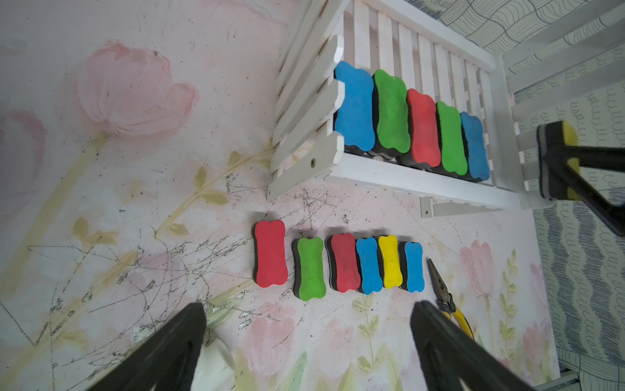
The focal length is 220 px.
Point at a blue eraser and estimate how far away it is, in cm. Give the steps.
Position in the image: (354, 114)
Edge pixels: (352, 67), (355, 146)
Span in the image = √((355 − 352)² + (146 − 67)²) = 79 px
Actual span ≈ 6.5 cm
Depth = focal length × actual span ÷ span in the image = 220 × 6.5 ÷ 79 = 18.1 cm
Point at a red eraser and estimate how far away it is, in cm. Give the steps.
Position in the image: (268, 231)
Edge pixels: (255, 254), (284, 253)
Span in the image = √((284 − 255)² + (254 − 253)²) = 29 px
Actual span ≈ 3.4 cm
Depth = focal length × actual span ÷ span in the image = 220 × 3.4 ÷ 29 = 25.8 cm
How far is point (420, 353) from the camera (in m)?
0.090
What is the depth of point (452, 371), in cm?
7.4
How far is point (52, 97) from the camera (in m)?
0.218
